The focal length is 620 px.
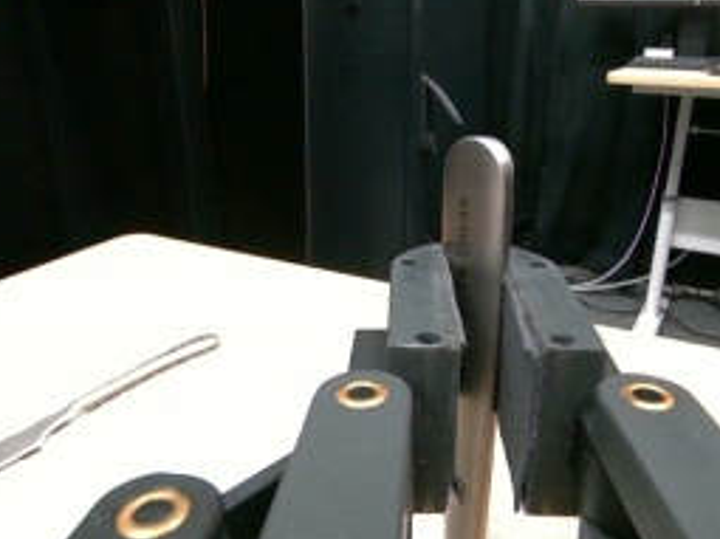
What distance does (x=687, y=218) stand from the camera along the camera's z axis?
158.4 cm

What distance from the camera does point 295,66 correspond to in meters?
1.428

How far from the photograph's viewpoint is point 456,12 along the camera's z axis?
63.79 inches

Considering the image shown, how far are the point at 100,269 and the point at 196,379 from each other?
24.5 cm

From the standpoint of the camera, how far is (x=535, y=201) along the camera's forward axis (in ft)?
6.730

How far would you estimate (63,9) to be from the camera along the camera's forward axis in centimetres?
128.8

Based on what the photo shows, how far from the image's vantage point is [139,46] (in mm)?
1448

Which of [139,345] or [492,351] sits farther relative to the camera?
[139,345]

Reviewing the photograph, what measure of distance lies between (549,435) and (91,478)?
12.67 inches

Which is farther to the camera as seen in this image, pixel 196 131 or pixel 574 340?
pixel 196 131

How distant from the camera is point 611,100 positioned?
5.912 ft

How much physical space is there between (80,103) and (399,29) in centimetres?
72.4

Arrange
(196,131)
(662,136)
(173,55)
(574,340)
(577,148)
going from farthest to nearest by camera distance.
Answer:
(577,148), (662,136), (196,131), (173,55), (574,340)

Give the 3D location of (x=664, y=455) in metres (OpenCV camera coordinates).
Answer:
(0.030, 0.019, 0.059)

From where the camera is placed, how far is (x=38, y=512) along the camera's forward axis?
319mm

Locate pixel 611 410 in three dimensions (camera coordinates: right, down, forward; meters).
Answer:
(0.028, 0.016, 0.067)

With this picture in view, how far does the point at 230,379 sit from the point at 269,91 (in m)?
1.173

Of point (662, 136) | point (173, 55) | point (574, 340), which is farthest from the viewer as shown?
point (662, 136)

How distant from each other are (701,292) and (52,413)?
1.916 metres

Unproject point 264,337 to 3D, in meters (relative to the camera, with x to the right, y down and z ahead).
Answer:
(-0.071, 0.051, 0.474)

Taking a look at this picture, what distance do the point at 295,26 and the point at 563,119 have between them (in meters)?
0.944

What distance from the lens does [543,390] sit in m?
0.075

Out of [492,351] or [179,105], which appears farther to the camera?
[179,105]
